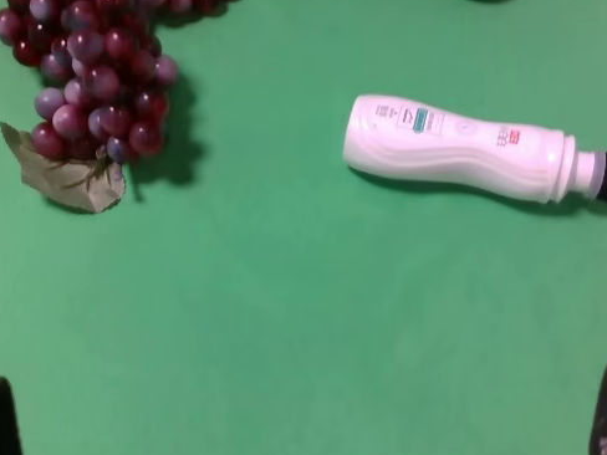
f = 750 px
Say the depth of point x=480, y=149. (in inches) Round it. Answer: 14
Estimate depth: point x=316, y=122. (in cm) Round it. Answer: 41
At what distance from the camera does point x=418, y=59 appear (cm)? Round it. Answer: 43
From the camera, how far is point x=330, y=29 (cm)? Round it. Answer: 44
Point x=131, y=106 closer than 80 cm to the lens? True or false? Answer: True.
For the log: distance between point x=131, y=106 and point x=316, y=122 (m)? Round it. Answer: 0.10
